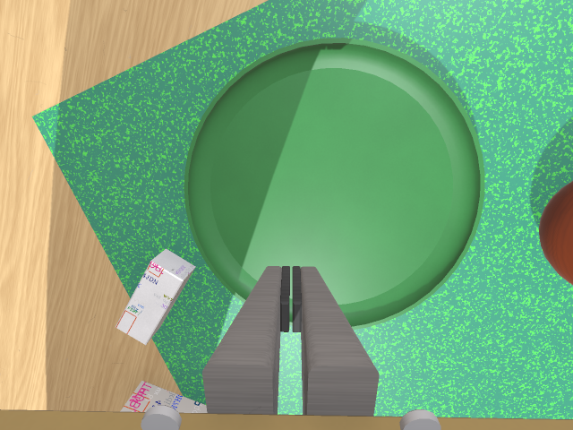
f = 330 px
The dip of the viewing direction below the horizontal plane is 74 deg.
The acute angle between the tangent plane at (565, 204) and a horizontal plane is 90 deg.
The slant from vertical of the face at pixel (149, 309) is 90 deg.
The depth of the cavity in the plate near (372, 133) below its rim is 1.1 centimeters.
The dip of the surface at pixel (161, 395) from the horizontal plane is 90 deg.
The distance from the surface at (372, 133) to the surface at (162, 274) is 15.2 centimeters.
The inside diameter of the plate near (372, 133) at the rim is 16.6 centimeters.
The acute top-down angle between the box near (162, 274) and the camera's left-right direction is 58 deg.
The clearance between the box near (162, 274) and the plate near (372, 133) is 1.6 centimeters.
